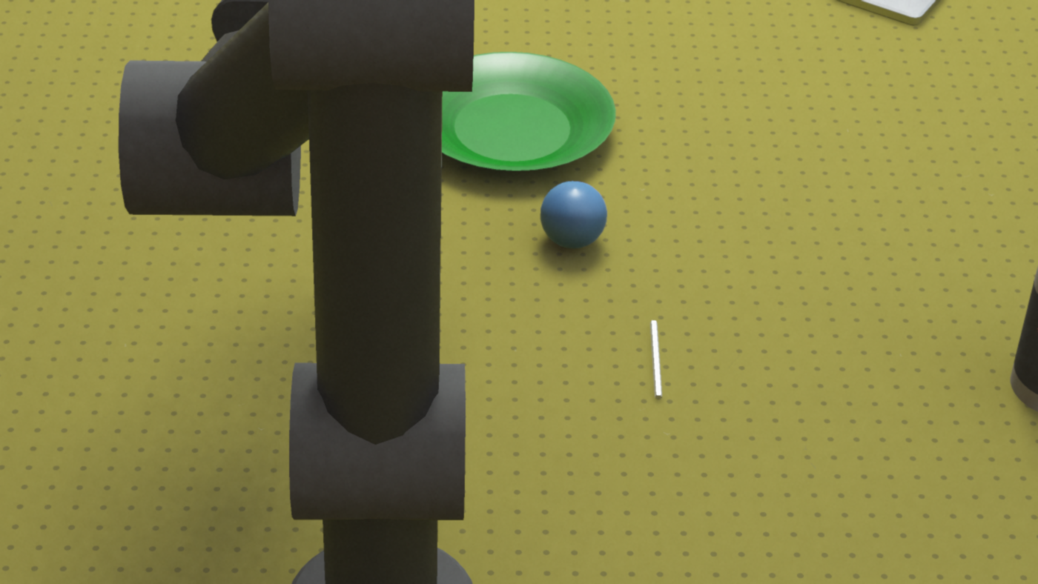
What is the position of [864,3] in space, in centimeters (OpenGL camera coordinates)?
(31.6, 26.4, -192.0)

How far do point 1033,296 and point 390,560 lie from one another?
0.524m

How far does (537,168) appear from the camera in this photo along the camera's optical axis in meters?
1.685

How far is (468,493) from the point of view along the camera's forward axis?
4.706ft

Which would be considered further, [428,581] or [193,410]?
[193,410]

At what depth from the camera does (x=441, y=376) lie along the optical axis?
120.2cm

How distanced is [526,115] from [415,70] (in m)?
0.746

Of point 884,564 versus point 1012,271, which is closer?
point 884,564

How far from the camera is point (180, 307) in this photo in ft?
5.162

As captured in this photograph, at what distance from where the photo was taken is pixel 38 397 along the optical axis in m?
1.493

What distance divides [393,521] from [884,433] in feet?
1.420

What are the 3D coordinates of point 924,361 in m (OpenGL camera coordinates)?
(0.300, -0.051, -1.554)

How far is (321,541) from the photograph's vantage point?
1.396 metres

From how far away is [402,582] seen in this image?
1255mm

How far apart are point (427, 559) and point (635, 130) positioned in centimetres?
61.0

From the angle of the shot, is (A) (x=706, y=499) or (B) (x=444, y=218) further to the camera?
(B) (x=444, y=218)

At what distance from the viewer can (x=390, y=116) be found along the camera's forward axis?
1054 mm
